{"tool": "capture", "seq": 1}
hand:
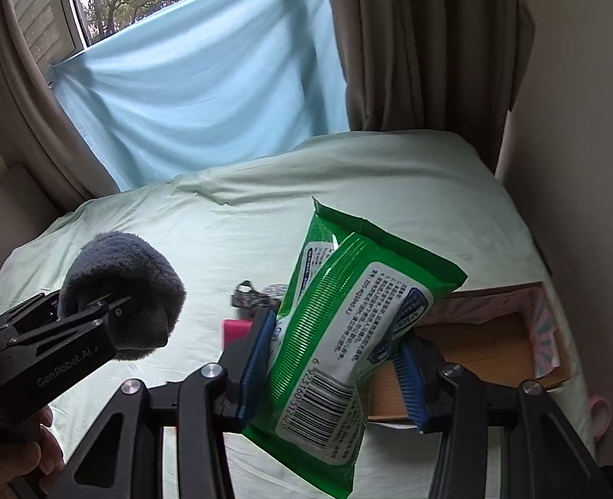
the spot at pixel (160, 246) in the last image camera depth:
721 mm
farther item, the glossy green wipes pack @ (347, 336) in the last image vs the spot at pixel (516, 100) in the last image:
The spot at pixel (516, 100) in the last image
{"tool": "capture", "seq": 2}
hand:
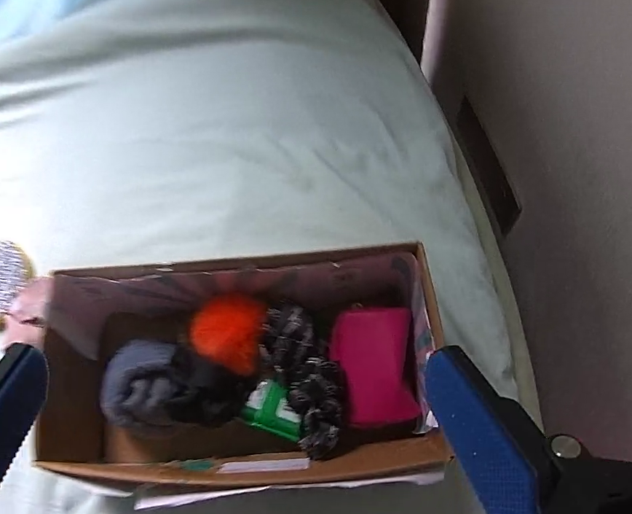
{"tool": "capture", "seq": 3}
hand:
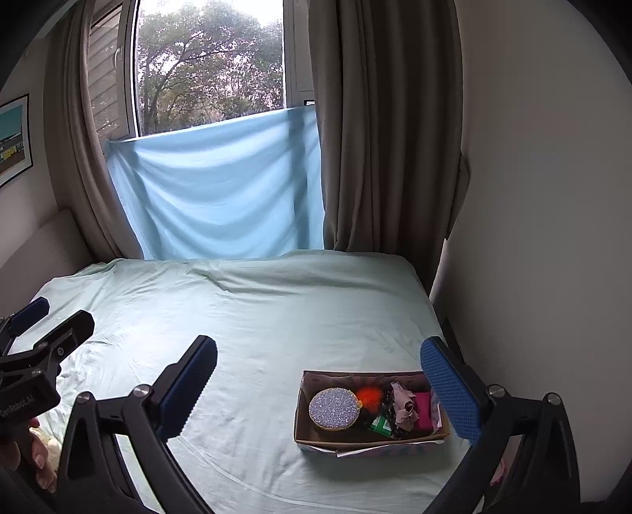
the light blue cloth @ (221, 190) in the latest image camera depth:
1060 mm
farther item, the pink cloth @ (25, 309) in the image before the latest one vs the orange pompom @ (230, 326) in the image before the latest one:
The pink cloth
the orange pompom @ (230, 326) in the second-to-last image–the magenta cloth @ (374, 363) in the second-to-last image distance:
116 mm
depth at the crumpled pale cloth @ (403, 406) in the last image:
414 mm
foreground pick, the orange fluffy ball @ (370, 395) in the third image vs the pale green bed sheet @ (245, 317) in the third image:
The orange fluffy ball
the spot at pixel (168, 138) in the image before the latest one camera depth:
511 mm
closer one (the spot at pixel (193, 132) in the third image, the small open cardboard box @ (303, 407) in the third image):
The small open cardboard box @ (303, 407) in the third image
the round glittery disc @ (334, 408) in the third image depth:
434 mm
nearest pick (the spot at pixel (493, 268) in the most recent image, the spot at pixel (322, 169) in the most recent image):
The spot at pixel (493, 268) in the most recent image
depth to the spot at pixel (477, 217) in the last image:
693 mm
